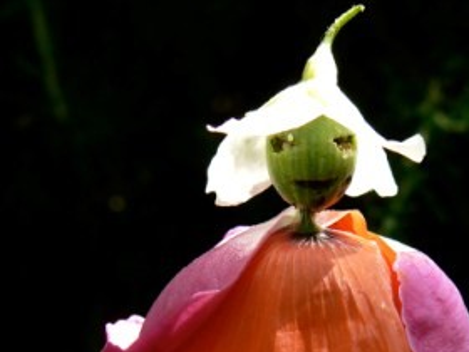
The white petal seen at (238, 170): how wide? Measure in cm. Digits only. 1.1
How wide is the green seed pod, for grasping purposes? Measure in cm. Digits only. 1.2
Please estimate the real-world length of the white flower seen at (295, 113), taking its longest visible dimension. Measure in cm. Digits only. 3.0
distance camera the white flower seen at (295, 113)
Measure in cm. Digits only. 31.2
Between the green seed pod seen at (312, 163) and the white flower seen at (295, 113), how far is it? Measure in cm. Digits only. 0.8
